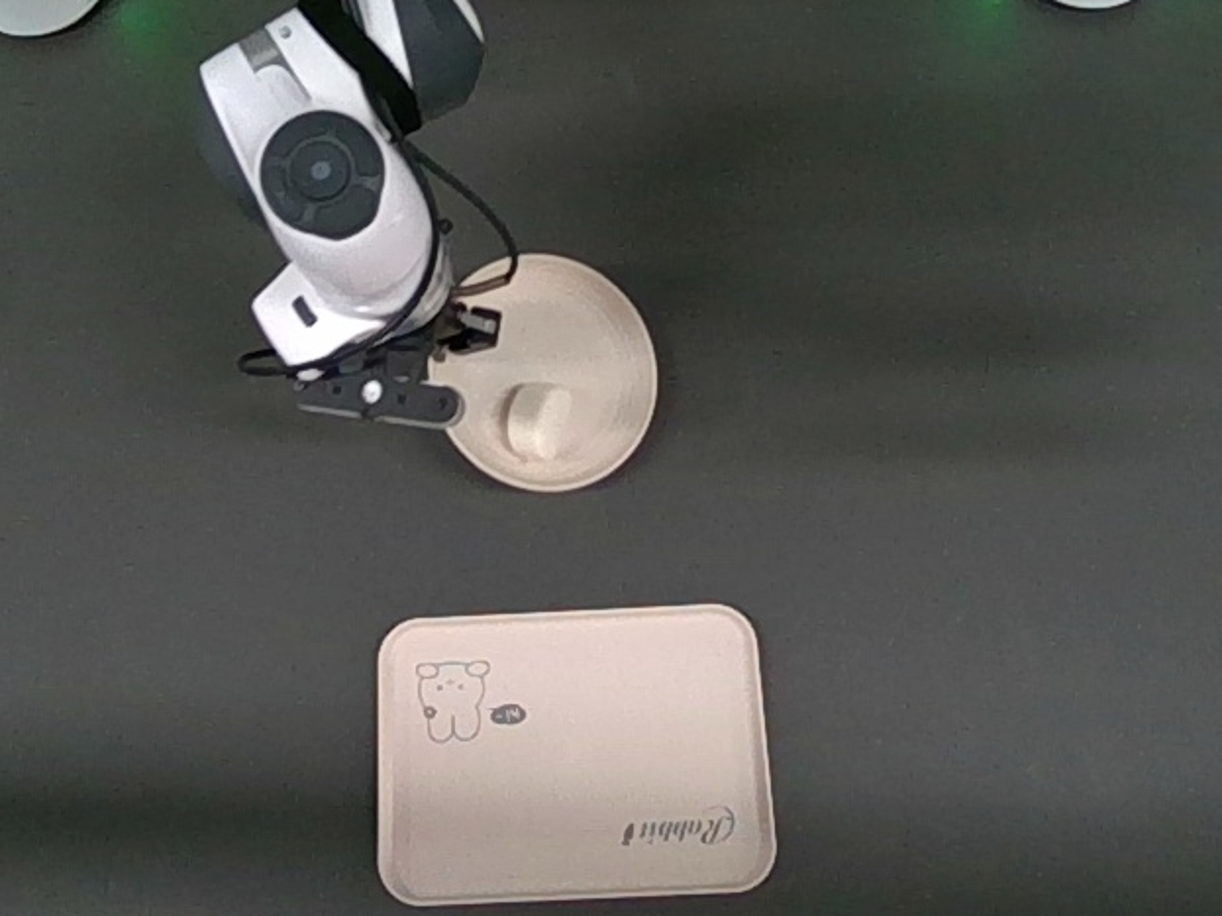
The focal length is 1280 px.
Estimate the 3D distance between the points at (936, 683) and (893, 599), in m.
0.073
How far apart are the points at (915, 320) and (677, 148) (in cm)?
27.0
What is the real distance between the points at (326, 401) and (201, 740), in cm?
30.0
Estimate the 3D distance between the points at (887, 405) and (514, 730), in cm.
41.8
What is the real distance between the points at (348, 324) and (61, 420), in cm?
43.9
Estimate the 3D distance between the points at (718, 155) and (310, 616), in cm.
55.7
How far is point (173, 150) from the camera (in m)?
1.214
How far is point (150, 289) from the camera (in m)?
1.166
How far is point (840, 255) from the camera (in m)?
1.148
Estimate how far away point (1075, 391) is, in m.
1.091
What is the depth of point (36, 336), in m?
1.154
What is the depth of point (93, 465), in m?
1.109
